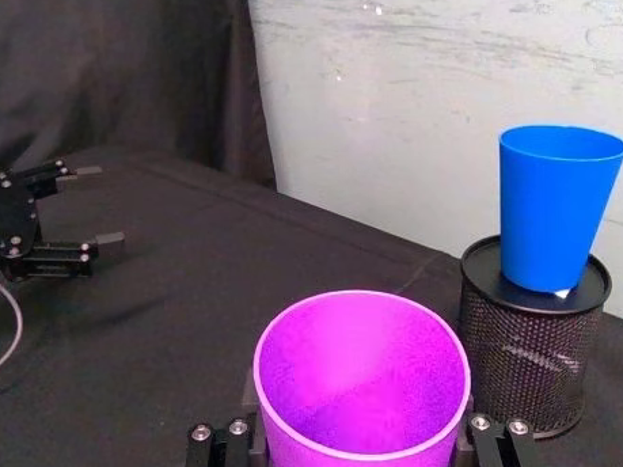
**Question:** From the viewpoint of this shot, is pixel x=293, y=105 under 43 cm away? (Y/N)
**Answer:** N

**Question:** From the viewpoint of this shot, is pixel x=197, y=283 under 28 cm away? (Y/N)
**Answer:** N

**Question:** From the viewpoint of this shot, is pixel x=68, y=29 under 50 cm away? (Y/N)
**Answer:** N

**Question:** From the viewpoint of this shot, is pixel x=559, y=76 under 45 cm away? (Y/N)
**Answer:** N

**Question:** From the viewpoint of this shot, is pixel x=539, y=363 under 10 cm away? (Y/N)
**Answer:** N

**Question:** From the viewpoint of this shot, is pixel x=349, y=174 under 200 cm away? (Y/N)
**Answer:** Y

